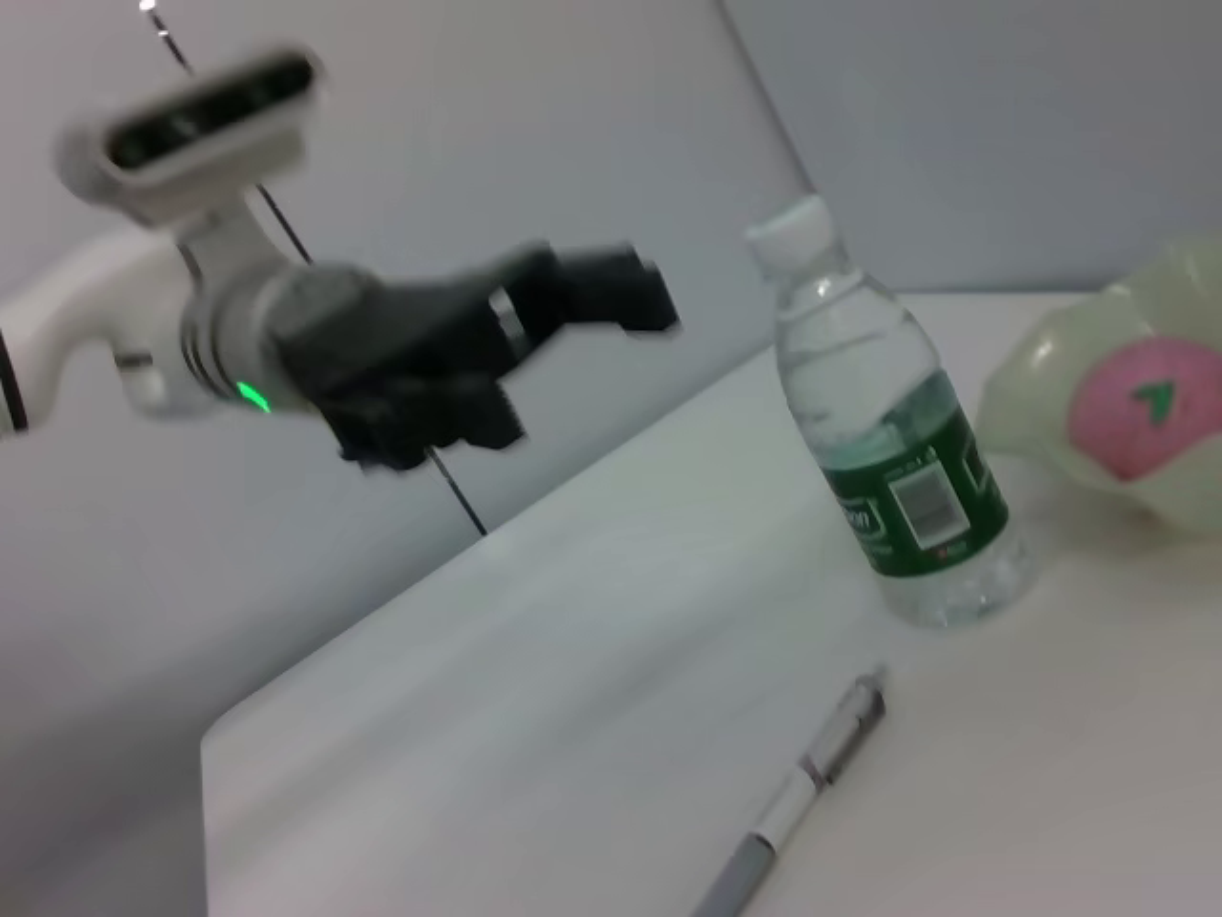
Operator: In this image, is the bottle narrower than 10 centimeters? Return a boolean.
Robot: true
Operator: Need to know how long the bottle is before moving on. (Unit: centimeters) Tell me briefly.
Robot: About 17 centimeters.
